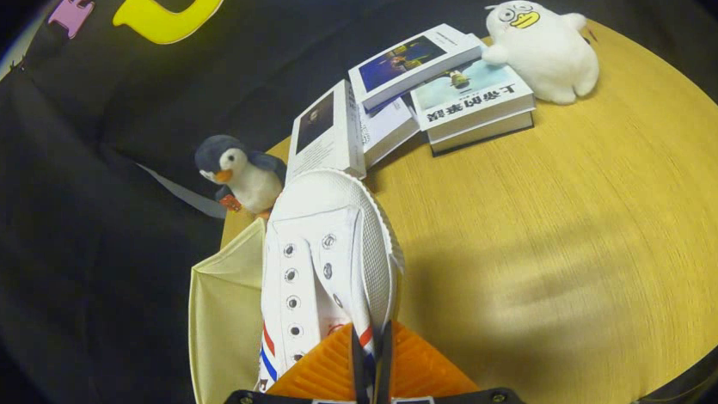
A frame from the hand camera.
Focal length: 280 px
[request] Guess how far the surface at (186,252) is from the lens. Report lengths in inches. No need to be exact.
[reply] 37 inches from the camera.
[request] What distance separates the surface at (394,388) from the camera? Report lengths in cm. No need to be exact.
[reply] The surface at (394,388) sits about 8 centimeters away.
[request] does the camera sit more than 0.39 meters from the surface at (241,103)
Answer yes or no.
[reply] yes
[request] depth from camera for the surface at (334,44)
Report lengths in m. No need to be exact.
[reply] Somewhere near 0.60 meters.
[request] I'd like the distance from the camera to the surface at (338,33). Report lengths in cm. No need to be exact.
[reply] Close to 57 centimeters.
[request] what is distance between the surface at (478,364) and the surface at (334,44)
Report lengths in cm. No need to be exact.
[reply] Around 78 centimeters.
